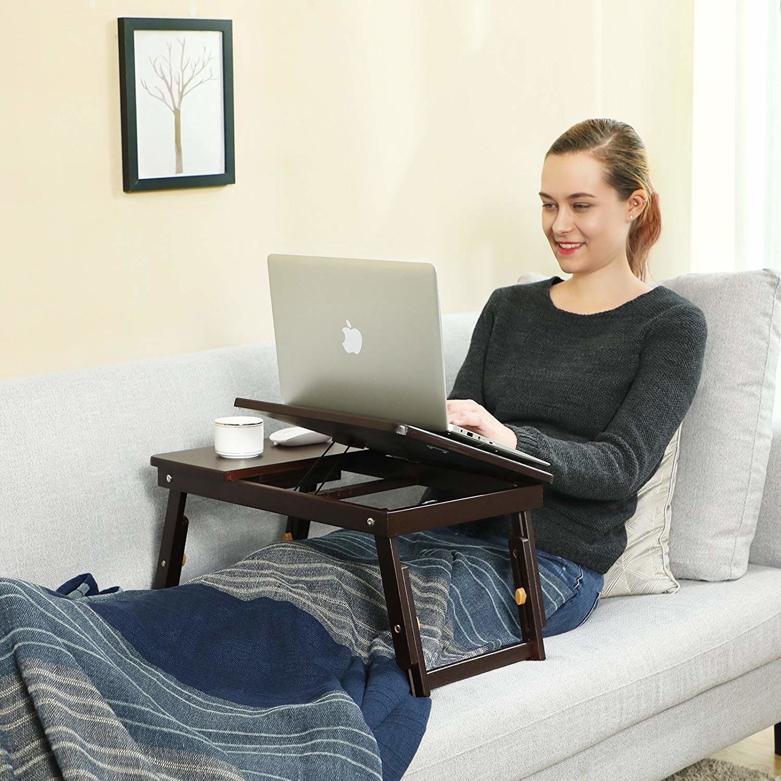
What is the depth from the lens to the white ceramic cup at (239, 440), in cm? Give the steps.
Edges: (214, 437), (264, 437)
Real size across the view ≈ 7.4 cm
Apparent size = 264 - 214 = 50 px
Focal length ≈ 2040 px
Depth = focal length × real size / apparent size = 2040 × 7.4 / 50 = 301.9 cm
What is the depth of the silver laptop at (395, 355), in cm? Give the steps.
Edges: (282, 399), (549, 466)
Real size across the view ≈ 37.9 cm
Apparent size = √((549 - 282)² + (466 - 399)²) = 275 px
Depth = focal length × real size / apparent size = 2040 × 37.9 / 275 = 281.1 cm
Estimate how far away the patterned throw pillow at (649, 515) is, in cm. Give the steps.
Edges: (678, 427), (675, 592)
Real size across the view ≈ 25.9 cm
Apparent size = √((678 - 675)² + (592 - 427)²) = 165 px
Depth = focal length × real size / apparent size = 2040 × 25.9 / 165 = 320.2 cm
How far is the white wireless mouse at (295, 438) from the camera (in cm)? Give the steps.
Edges: (268, 437), (330, 437)
Real size across the view ≈ 9.4 cm
Apparent size = 330 - 268 = 62 px
Depth = focal length × real size / apparent size = 2040 × 9.4 / 62 = 309.3 cm
